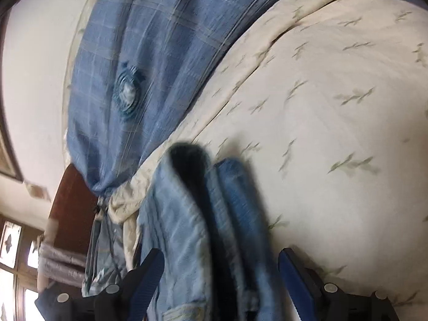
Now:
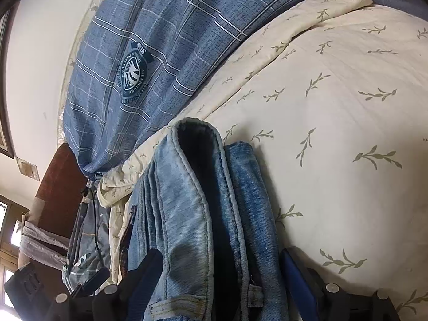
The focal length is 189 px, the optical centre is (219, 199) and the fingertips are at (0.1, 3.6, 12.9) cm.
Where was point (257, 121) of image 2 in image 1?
[246, 134]
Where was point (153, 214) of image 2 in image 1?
[157, 234]
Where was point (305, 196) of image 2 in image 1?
[289, 207]
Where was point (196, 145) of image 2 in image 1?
[189, 166]
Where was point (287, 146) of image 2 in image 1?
[271, 159]
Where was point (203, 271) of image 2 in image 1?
[203, 281]
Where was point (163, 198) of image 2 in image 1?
[165, 218]
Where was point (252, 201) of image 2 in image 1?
[243, 215]
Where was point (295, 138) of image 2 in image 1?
[278, 150]
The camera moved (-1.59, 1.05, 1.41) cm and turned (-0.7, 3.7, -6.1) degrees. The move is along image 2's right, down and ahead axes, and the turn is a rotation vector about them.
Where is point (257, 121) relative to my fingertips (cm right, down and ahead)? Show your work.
Same point in image 1: (246, 134)
Lens distortion: too large to triangulate
Estimated depth ≈ 17.4 cm
Right of the camera ≈ 3.8 cm
Down from the camera ≈ -7.7 cm
From the fingertips = (right, down, depth) - fingertips = (3.8, -7.7, 17.4) - (0.1, 3.6, 12.9) = (3.7, -11.3, 4.5) cm
If I closed now, would that point be between the fingertips? no
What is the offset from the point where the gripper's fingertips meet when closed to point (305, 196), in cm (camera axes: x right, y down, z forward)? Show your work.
Same point in image 1: (289, 207)
Lens distortion: too large to triangulate
Estimated depth ≈ 11.2 cm
Right of the camera ≈ 5.5 cm
Down from the camera ≈ -0.2 cm
From the fingertips = (right, down, depth) - fingertips = (5.5, -0.2, 11.2) - (0.1, 3.6, 12.9) = (5.4, -3.8, -1.7) cm
If I closed now, would that point be between the fingertips? no
